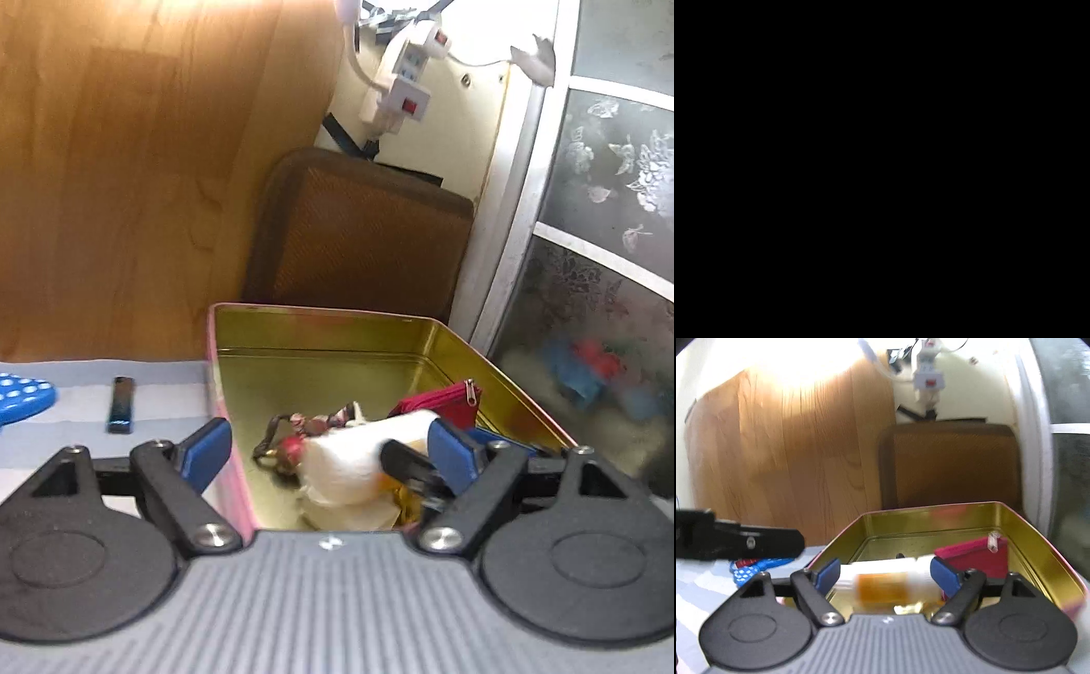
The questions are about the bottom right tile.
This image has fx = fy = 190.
**What depth does the camera see the pink biscuit tin seen at (1038,534) at?**
0.205 m

**Which is further off, the surface at (1018,640) or the surface at (1000,469)?**
the surface at (1000,469)

**I'd like to know the distance between the surface at (781,440) and the pink biscuit tin seen at (1038,534).**
0.543 m

**How far is the surface at (874,471) from me, looking through this camera?**
0.434 m

